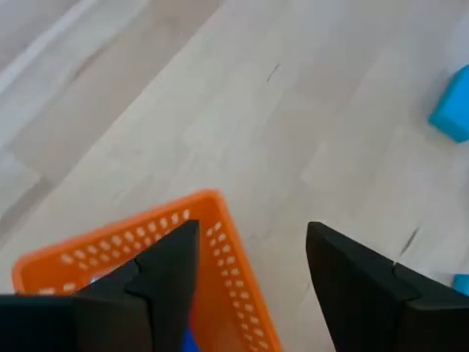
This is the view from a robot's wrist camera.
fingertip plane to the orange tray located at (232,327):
7 cm
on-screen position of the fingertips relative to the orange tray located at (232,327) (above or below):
Above
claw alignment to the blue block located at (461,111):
Right: 19 cm / up: 2 cm
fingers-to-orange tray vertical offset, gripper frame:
Down: 11 cm
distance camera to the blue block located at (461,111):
26 cm
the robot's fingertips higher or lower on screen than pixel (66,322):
Higher
